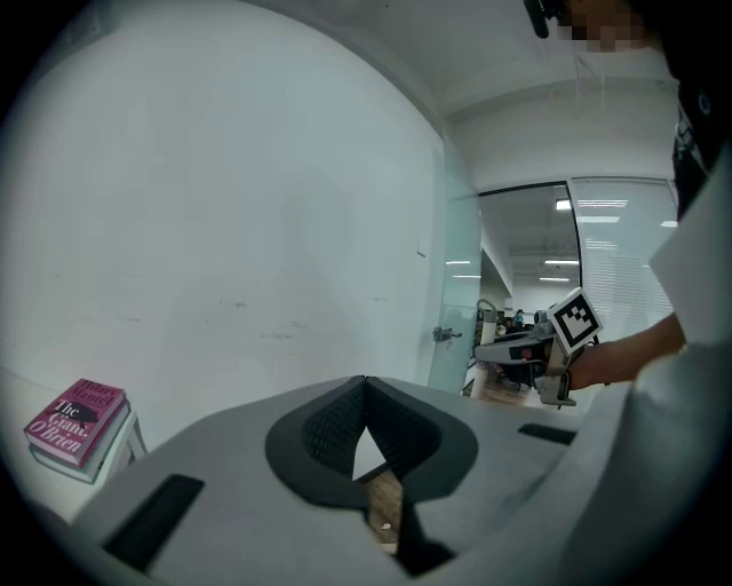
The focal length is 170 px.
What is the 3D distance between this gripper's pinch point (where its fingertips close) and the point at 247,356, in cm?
45.7

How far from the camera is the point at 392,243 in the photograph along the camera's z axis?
75.2 cm

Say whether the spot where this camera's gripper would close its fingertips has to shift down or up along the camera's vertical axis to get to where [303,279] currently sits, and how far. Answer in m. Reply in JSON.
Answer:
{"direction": "up", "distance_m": 0.094}

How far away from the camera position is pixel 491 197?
4.866 ft

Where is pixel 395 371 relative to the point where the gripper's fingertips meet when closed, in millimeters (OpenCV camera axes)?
(136, 339, 709)

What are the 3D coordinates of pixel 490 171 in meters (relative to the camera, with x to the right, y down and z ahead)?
(1.249, -1.237, 1.308)

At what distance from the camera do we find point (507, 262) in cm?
427.7

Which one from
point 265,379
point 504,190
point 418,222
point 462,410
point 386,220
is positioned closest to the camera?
point 462,410

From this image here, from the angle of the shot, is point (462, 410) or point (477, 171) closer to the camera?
point (462, 410)

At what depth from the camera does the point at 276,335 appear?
454 millimetres

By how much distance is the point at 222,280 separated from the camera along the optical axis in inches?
14.06

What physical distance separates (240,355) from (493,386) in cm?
327.4

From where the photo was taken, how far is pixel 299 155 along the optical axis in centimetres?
44.9

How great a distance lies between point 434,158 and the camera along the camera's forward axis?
3.340 ft

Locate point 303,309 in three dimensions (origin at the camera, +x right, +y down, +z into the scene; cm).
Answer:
(-19.1, 4.9, 50.7)

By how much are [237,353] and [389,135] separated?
113.5 cm

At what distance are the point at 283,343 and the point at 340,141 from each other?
29.70 inches

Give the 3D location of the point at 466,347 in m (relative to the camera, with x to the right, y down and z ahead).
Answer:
(0.800, 0.435, 1.246)

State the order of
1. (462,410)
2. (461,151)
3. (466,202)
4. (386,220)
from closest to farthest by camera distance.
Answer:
(462,410) < (386,220) < (466,202) < (461,151)

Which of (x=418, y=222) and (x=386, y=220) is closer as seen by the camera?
(x=386, y=220)

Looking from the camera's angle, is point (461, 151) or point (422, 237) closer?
point (422, 237)

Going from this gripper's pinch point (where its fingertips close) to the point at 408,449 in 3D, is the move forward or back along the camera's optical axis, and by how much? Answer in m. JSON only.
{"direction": "back", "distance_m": 0.047}

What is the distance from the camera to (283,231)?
1.480 ft

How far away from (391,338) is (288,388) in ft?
1.583

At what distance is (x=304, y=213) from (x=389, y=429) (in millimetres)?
557

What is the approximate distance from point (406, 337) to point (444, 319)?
24.7 centimetres

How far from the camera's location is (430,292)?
99.6cm
